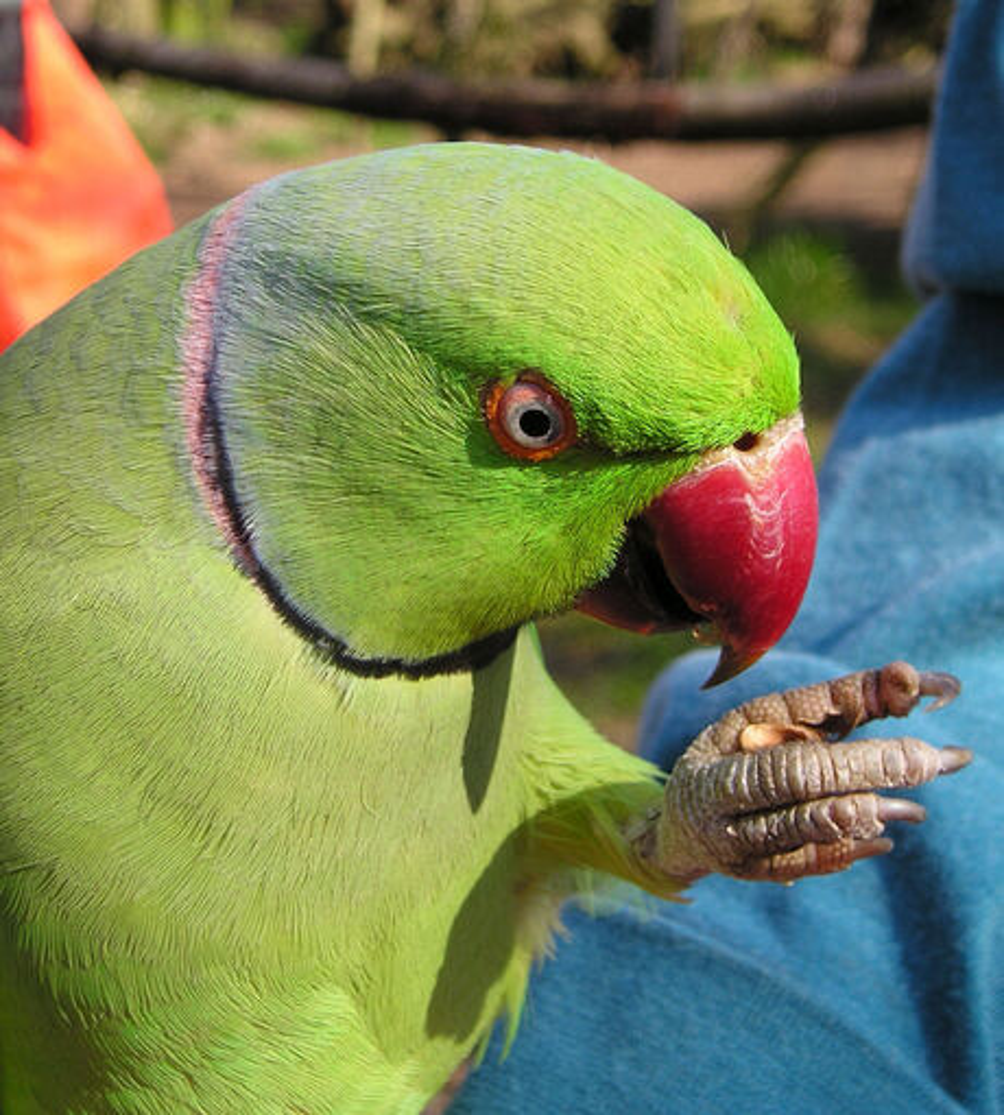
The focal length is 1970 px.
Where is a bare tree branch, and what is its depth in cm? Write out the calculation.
Pixel: (540, 94)
Edge pixels: (81, 49), (926, 114)
Apparent size = sqrt((926 - 81)^2 + (114 - 49)^2) = 847 px
Real size: about 55.0 cm
Depth = focal length * real size / apparent size = 1970 * 55.0 / 847 = 127.9 cm
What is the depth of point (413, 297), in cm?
37.6
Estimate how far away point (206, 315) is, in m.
0.397
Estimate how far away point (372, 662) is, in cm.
41.2
